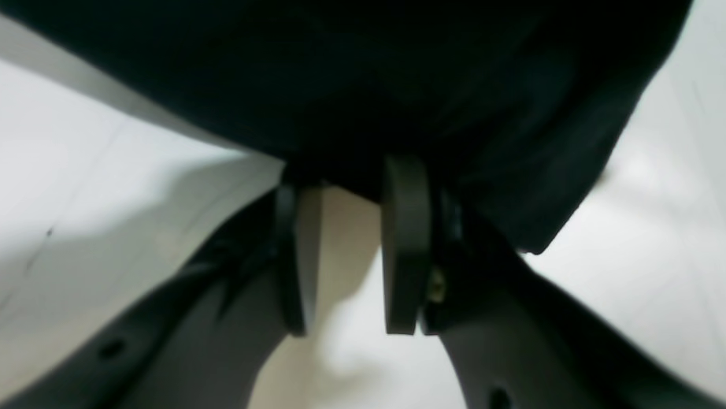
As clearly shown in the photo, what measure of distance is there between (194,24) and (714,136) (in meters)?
0.162

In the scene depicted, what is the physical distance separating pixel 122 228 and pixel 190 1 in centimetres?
5.5

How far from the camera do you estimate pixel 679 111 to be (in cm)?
13.7

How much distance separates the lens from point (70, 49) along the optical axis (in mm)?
96

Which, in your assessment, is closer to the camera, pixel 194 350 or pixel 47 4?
pixel 194 350

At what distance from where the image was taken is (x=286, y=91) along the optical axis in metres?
0.103

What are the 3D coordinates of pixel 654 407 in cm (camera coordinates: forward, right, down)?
(4.9, 3.4, 2.4)

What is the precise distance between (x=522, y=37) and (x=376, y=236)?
6.5cm

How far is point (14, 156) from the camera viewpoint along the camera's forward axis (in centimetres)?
9.8

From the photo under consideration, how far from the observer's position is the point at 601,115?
0.120 m

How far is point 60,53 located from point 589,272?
0.512 ft

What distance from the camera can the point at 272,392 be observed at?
4.54 inches

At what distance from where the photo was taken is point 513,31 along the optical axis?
0.366ft

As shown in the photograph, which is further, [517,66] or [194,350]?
[517,66]

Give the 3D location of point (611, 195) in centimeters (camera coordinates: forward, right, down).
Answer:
(13.4, 7.8, -0.3)

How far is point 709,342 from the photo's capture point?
148 millimetres

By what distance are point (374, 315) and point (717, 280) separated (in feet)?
0.402

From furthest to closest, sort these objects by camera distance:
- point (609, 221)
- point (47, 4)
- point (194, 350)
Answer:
point (609, 221) → point (47, 4) → point (194, 350)

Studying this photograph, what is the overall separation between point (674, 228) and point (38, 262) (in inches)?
7.25

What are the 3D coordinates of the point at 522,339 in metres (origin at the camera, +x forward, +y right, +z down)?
(0.067, 0.025, 0.021)

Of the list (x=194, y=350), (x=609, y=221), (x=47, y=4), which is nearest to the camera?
(x=194, y=350)

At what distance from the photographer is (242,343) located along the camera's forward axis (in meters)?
0.082
